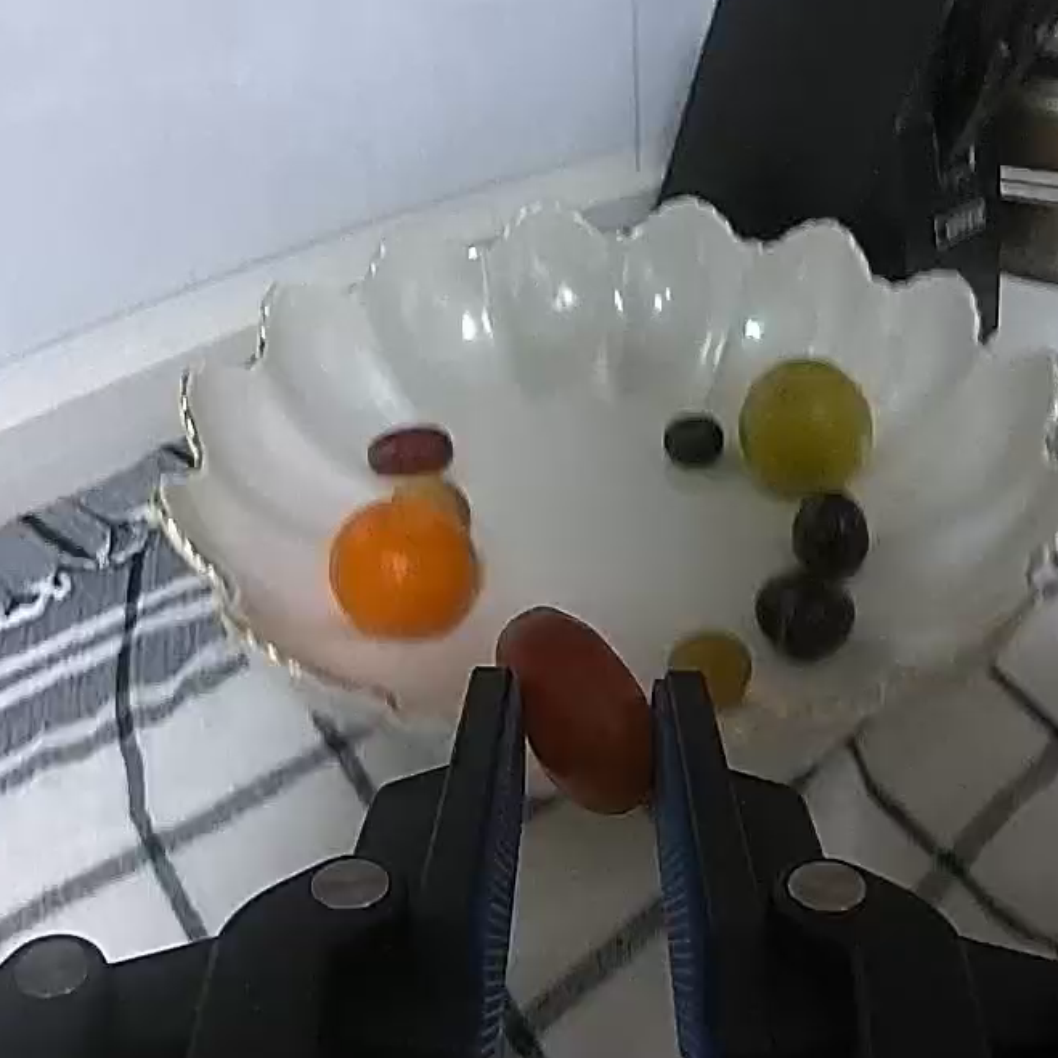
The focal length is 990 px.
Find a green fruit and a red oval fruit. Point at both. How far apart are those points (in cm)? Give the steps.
Green fruit: pixel (805, 419), depth ~ 32.4 cm
Red oval fruit: pixel (580, 710), depth ~ 11.4 cm
Gap across the image ~ 8.4 cm
Depth gap = 32.4 - 11.4 = 21.0 cm
Straight-line distance = sqrt(gap across the image**2 + depth gap**2) = sqrt(8.4**2 + 21.0**2) = 22.6 cm
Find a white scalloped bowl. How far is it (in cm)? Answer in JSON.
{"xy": [967, 480], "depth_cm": 30.7}
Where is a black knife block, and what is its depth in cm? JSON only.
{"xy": [853, 63], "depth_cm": 35.3}
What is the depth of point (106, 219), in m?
0.348
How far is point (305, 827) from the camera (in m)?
0.244
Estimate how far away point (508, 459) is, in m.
0.367
